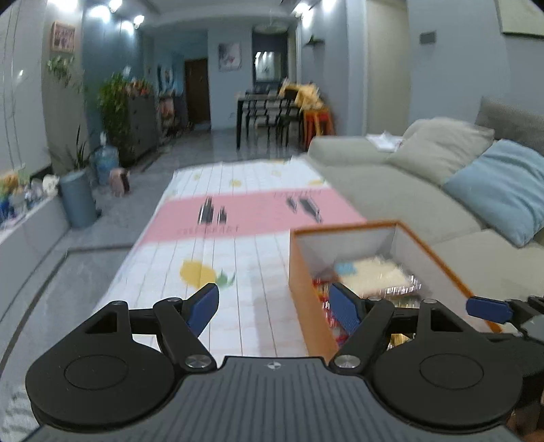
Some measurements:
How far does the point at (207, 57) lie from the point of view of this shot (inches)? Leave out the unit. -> 159.1
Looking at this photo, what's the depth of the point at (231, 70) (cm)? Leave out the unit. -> 410.1
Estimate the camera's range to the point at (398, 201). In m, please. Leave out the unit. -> 0.725
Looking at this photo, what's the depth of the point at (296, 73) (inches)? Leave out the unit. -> 153.7
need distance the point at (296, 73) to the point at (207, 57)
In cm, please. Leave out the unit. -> 180.9
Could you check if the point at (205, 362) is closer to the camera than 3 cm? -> No.
